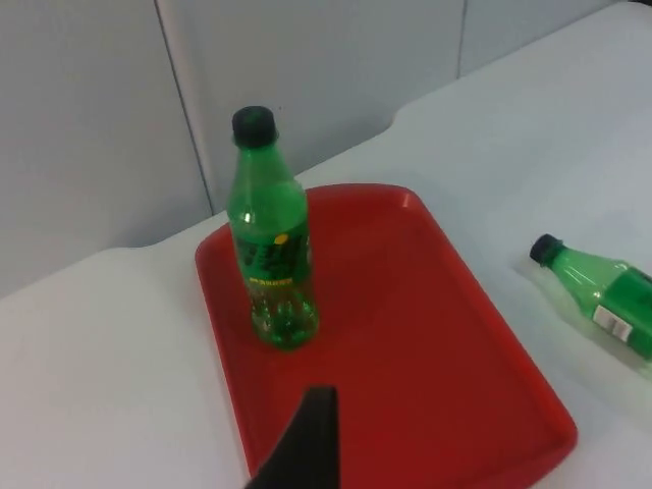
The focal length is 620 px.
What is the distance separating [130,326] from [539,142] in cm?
53.4

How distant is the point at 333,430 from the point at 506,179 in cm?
68.6

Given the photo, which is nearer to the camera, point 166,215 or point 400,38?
point 166,215

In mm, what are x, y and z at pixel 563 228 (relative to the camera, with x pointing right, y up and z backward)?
(252, 29, -678)

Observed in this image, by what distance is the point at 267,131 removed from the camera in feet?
1.393

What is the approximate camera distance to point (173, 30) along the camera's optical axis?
59.3cm

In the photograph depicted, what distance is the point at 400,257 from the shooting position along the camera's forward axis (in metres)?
0.657

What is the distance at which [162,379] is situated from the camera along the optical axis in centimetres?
57.1

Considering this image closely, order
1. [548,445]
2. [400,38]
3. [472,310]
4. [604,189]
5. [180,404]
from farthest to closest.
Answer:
[400,38], [604,189], [472,310], [180,404], [548,445]

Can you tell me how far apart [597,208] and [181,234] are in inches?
18.27

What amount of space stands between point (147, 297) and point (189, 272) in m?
0.051

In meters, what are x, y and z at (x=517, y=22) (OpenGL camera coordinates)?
(0.269, 0.336, -0.909)

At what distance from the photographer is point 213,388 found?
56.0 cm

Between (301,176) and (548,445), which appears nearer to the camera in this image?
(548,445)

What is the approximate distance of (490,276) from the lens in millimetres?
636

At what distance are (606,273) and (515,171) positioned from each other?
0.227 meters

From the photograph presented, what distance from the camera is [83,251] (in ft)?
2.224

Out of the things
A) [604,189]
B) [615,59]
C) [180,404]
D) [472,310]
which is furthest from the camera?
[615,59]

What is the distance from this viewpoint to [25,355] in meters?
0.599

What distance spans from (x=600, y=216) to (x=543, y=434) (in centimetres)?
28.7

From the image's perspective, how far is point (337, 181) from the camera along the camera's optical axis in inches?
29.83

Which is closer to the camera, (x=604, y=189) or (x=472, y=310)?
(x=472, y=310)

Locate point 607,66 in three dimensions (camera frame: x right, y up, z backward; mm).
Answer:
(398, 271, -905)
